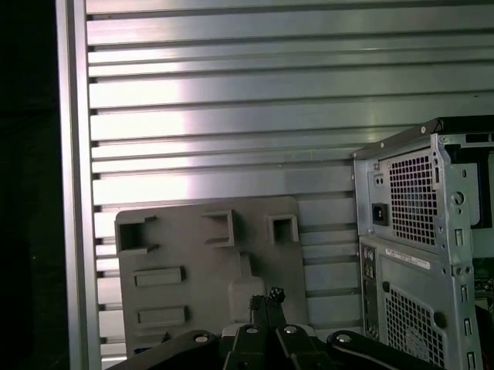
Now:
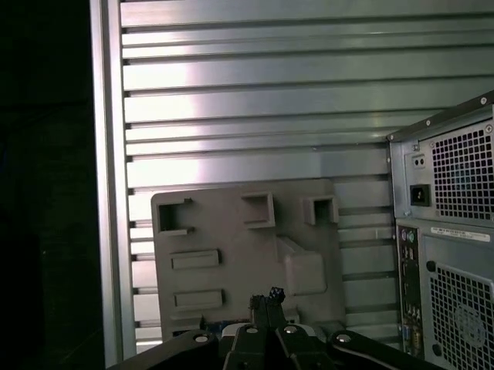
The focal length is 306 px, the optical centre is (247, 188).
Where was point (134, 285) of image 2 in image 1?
[100, 301]
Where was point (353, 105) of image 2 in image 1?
[317, 122]
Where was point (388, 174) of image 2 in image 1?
[353, 191]
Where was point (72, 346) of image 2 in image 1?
[61, 351]
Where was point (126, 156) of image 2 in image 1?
[93, 174]
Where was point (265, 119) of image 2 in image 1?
[230, 136]
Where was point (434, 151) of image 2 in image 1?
[391, 172]
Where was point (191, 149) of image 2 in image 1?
[158, 167]
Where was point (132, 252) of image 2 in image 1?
[98, 269]
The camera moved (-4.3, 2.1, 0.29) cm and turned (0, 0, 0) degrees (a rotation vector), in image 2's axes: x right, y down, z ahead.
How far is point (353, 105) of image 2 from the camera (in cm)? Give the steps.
Same point in image 1: (317, 122)
Lens distortion: small
Corrected for the turn = (317, 122) rotated by (0, 0, 0) degrees = (317, 122)
Disparity in x = 317 - 353 = -36 px
Pixels from centre = 317 - 247 = 70 px
Depth = (focal length * move right - pixels from centre * move ahead) / disparity = (306 * (-4.3) - 70 * 0.29) / (-36) = (-1315.8 - 20.3) / (-36) = -1336.1 / (-36) = 37.1 cm
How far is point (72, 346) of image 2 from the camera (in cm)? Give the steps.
Same point in image 1: (61, 351)
Lens distortion: small
Corrected for the turn = (61, 351) rotated by (0, 0, 0) degrees = (61, 351)
Disparity in x = 61 - 72 = -11 px
Pixels from centre = 61 - 247 = -186 px
Depth = (focal length * move right - pixels from centre * move ahead) / disparity = (306 * (-4.3) - (-186) * 0.29) / (-11) = (-1315.8 - (-53.94)) / (-11) = -1261.86 / (-11) = 114.7 cm
